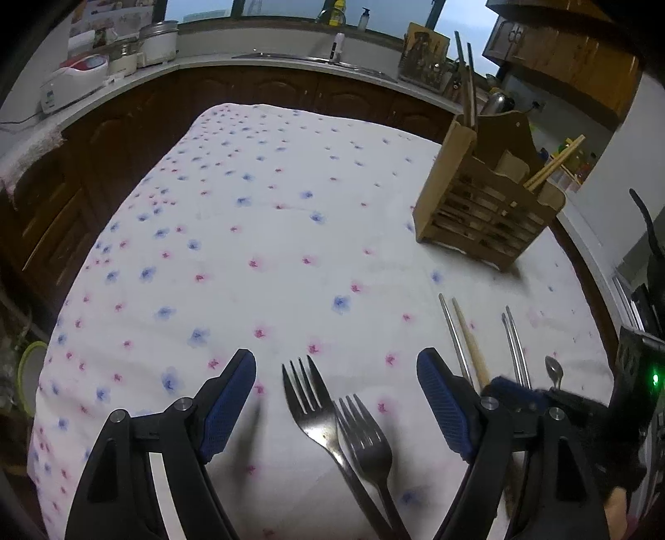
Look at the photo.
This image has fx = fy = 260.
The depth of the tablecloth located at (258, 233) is 0.235 m.
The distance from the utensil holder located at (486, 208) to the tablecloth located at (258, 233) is 0.231 m.
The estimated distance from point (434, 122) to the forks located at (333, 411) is 1.328 m.
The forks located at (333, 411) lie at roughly 0.158 m from the camera.
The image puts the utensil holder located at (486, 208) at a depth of 0.224 m.
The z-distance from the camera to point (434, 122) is 1.021 m.
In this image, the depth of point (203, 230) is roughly 0.222 m.
